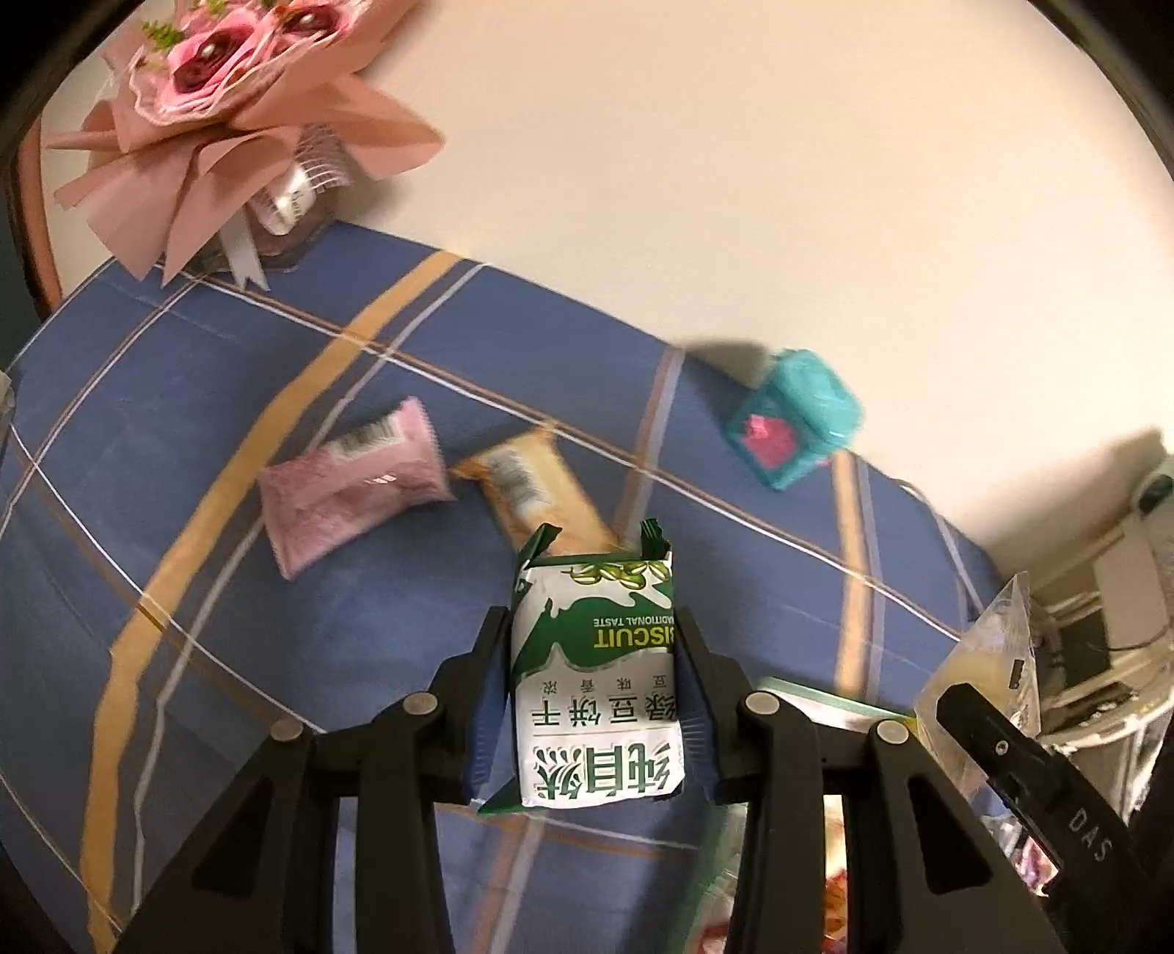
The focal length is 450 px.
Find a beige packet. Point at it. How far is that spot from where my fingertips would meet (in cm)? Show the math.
Where the fingertips would meet: pixel (584, 621), depth: about 13.1 cm
Beige packet: pixel (523, 475), depth: about 22.9 cm
Forward = object depth - fingertip depth = 22.9 - 13.1 = 9.8 cm
Right of the fingertips: about -3.1 cm
Down from the fingertips: about -5.0 cm
Distance = sqrt(forward^2 + right^2 + down^2) = sqrt(9.8^2 + (-3.1)^2 + (-5.0)^2) = 11.4 cm
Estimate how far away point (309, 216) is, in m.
0.286
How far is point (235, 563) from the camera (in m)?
0.186
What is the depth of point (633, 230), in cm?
31.8
